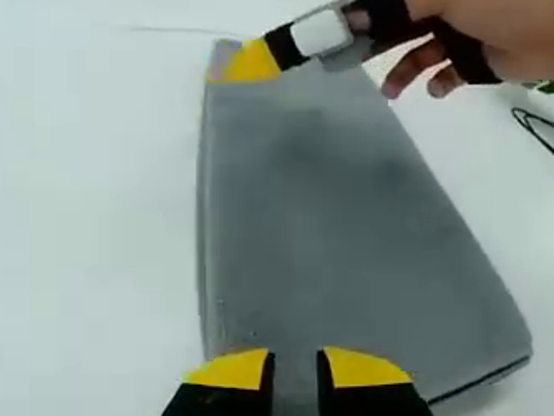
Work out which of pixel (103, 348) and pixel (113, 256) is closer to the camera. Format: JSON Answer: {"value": "pixel (103, 348)"}
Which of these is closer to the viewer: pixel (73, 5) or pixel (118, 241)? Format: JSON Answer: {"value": "pixel (118, 241)"}
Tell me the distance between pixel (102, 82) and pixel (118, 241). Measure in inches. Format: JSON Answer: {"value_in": 7.2}
